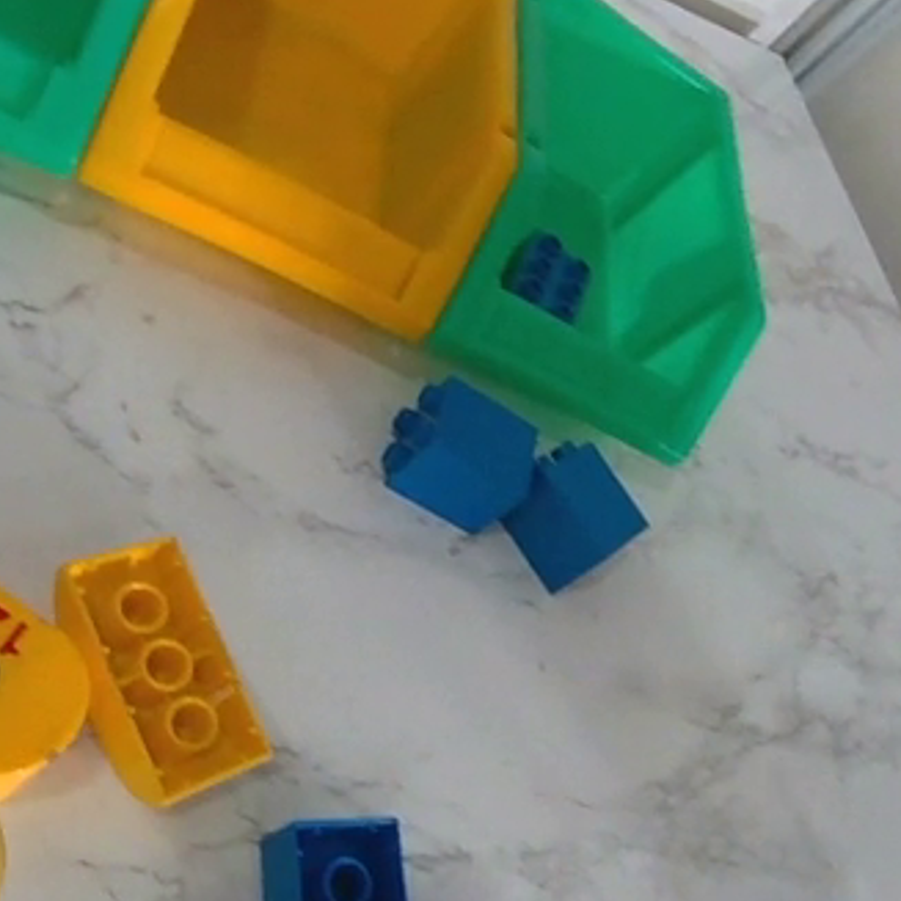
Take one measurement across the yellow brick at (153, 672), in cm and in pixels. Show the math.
Physical size ≈ 6.5 cm
Endpoints: (99, 555), (208, 790)
Apparent size = √((208 - 99)² + (790 - 555)²) = 259 px
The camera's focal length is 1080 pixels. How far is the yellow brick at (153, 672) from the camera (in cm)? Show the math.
Distance = focal length × physical size / apparent size = 1080 × 6.5 / 259 = 27.1 cm
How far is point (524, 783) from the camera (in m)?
0.346
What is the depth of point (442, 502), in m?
0.370
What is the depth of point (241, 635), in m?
0.309
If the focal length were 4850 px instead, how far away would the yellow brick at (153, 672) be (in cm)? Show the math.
Distance = focal length × physical size / apparent size = 4850 × 6.5 / 259 = 121.7 cm
